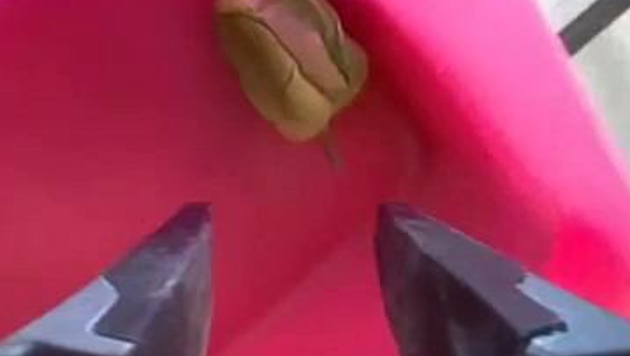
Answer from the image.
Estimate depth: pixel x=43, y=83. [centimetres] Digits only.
12.6
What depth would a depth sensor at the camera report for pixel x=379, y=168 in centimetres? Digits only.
16.6
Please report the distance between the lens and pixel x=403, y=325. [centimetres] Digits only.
9.6
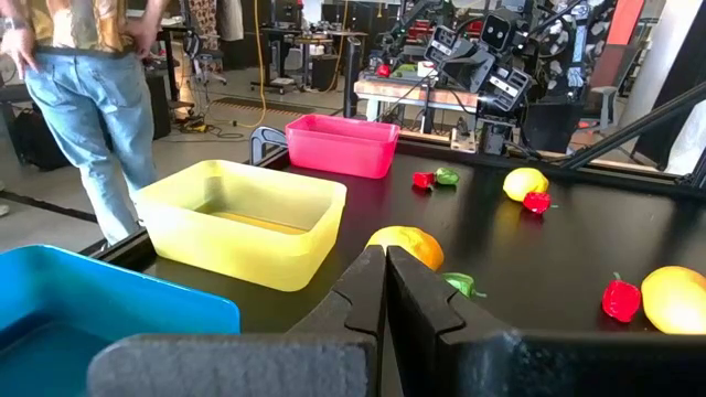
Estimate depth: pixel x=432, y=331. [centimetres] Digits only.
6.3
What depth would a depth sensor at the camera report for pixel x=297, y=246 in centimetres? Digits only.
30.0
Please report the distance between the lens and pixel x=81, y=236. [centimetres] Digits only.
176.4
